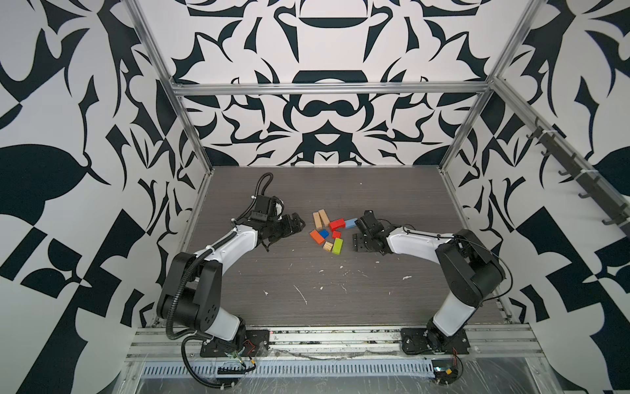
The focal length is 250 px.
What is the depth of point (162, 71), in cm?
88.4
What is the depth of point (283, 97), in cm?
100.1
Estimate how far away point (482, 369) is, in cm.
70.9
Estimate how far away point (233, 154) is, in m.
1.224
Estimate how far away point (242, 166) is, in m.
1.274
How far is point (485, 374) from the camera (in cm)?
70.1
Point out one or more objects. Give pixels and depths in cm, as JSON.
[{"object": "orange wood block", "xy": [314, 233], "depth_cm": 99.5}, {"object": "small green circuit board", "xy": [445, 372], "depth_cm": 71.2}, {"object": "white slotted cable duct", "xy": [360, 367], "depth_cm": 71.9}, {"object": "aluminium base rail", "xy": [288, 342], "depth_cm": 76.3}, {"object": "red arch wood block", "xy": [338, 224], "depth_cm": 99.9}, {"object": "lime green wood block", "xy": [338, 243], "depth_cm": 95.6}]
